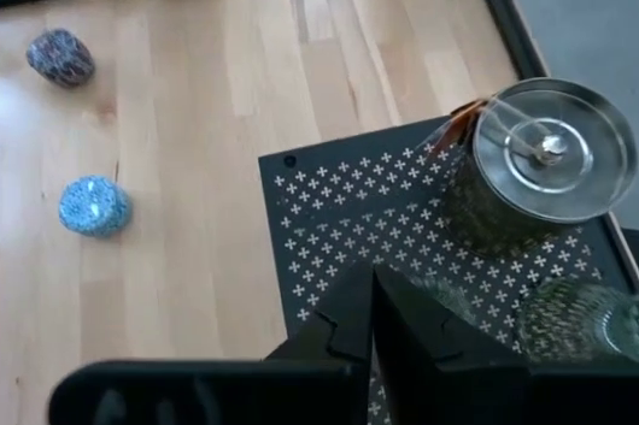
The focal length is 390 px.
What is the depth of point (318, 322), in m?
0.071
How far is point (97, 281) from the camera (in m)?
0.412
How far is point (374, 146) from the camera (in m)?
0.290
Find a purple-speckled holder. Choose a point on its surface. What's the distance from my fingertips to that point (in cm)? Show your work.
Where the fingertips would meet: pixel (375, 281), depth ≈ 10.9 cm
Purple-speckled holder: pixel (58, 55), depth ≈ 45.5 cm
Ahead = object depth - fingertip depth = 45.5 - 10.9 = 34.6 cm
Right of the fingertips ≈ -33.8 cm
Down from the fingertips ≈ -20.5 cm
Total distance = √(ahead² + right² + down²) = √(34.6² + (-33.8)² + (-20.5)²) = 52.5 cm
